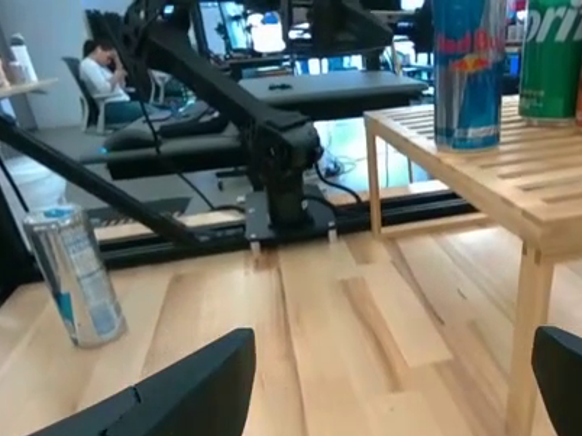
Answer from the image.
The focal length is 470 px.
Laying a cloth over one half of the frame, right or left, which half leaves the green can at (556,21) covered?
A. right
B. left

A

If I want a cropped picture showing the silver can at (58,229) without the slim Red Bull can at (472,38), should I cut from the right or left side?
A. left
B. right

B

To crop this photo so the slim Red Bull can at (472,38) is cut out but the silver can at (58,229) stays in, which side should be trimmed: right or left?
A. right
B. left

A

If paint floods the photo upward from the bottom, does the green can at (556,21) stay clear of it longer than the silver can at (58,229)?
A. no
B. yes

B

